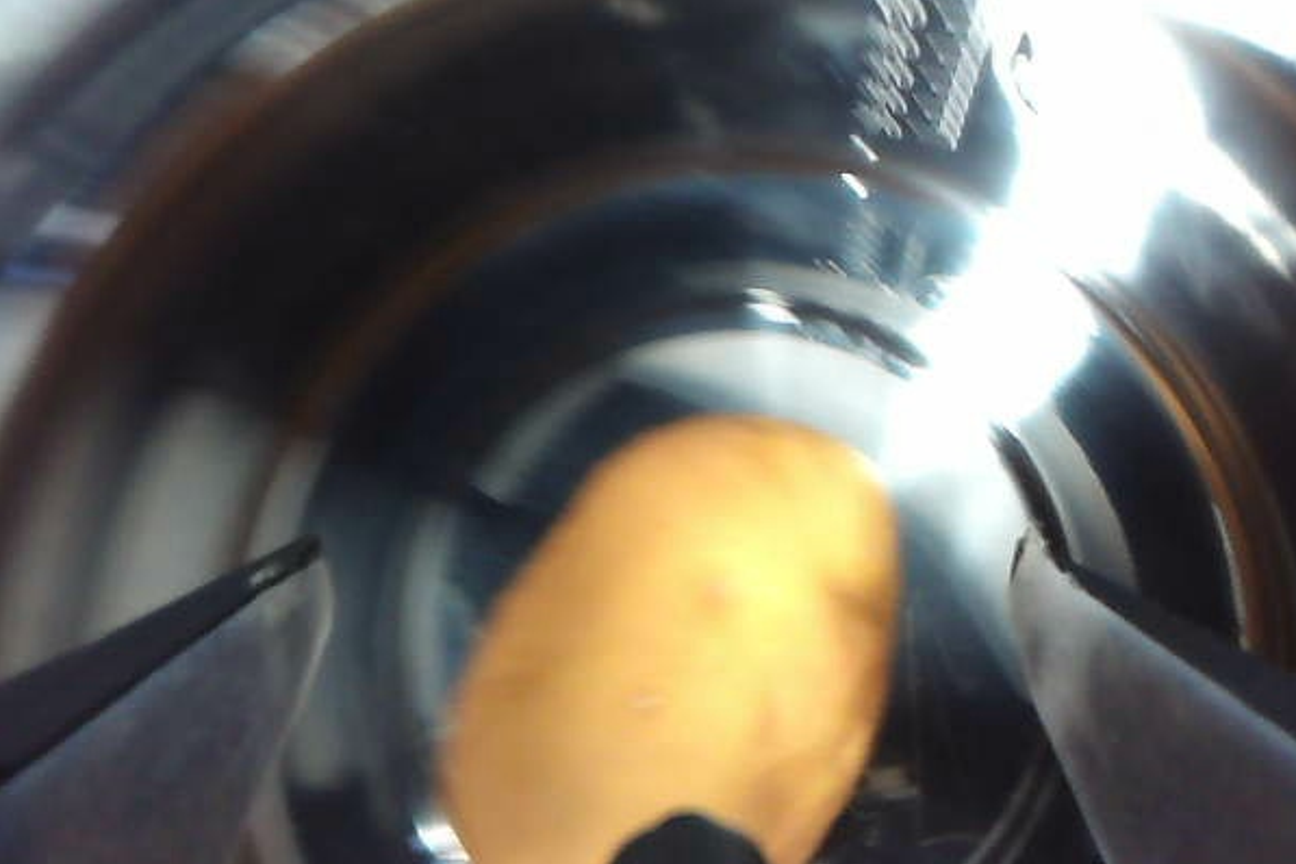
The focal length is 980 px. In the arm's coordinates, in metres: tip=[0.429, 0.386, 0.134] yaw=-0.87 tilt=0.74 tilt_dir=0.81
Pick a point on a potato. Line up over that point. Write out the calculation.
Potato: at (676, 658)
Going straight down, the gripper lands at: (672, 564)
Error right in the picture ≈ 0.001 m
Error up in the picture ≈ -0.013 m
Picture right, in the arm's axes = (cos(yaw), sin(yaw)) = (cos(-0.87), sin(-0.87)) = (0.645, -0.764)
Picture up, in the arm's axes = (-sin(yaw), cos(yaw)) = (0.764, 0.645)
Move = error right × picture right + error up × picture up = 0.001 × (0.645, -0.764) + (-0.013) × (0.764, 0.645) = (-0.009, -0.009) m
New position = tip + move = (0.429, 0.386) + (-0.009, -0.009) = (0.420, 0.377) m
Distance to move = √((-0.009)² + (-0.009)²) = 0.013 m
Already lined up (within 0.02 m)? 0.013 < 0.02, so yes
